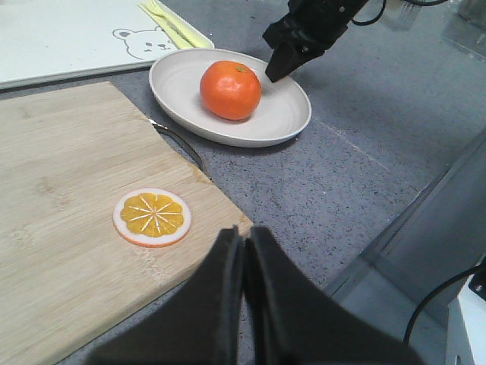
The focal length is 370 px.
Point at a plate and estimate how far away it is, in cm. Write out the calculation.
Pixel: (281, 117)
Endpoints: (149, 71), (306, 123)
Apparent size = √((306 - 149)² + (123 - 71)²) = 165 px
Physical size ≈ 19.3 cm
Distance = focal length · physical size / apparent size = 370 · 19.3 / 165 = 43.3 cm
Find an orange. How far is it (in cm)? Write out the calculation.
Pixel: (230, 87)
Endpoints: (200, 90), (260, 90)
Apparent size = 260 - 200 = 60 px
Physical size ≈ 7.1 cm
Distance = focal length · physical size / apparent size = 370 · 7.1 / 60 = 43.8 cm
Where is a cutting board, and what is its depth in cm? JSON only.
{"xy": [78, 146], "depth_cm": 32.8}
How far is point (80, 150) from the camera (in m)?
0.324
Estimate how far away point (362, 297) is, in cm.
126.6
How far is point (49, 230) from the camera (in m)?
0.264
